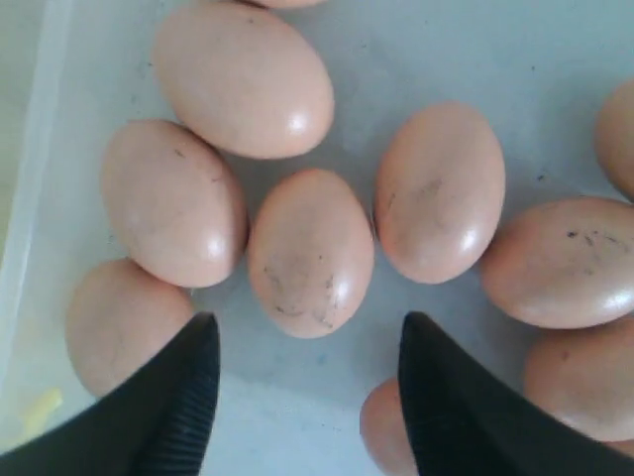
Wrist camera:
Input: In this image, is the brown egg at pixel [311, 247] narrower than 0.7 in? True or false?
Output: false
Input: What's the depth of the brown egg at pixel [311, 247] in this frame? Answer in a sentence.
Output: Seen from the camera, the brown egg at pixel [311, 247] lies at a depth of 5.8 in.
